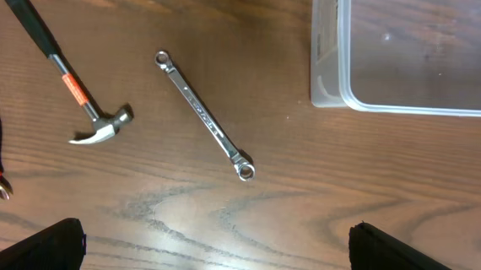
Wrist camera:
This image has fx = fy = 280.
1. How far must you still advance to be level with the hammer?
approximately 19.0 centimeters
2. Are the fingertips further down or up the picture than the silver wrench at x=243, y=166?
down
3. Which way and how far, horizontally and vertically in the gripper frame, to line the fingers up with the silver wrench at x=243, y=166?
2.8 centimeters to the right, 8.6 centimeters down
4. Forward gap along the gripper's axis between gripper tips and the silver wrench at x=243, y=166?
approximately 18.3 centimeters
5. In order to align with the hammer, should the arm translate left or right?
left
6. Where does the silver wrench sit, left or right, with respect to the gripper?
right
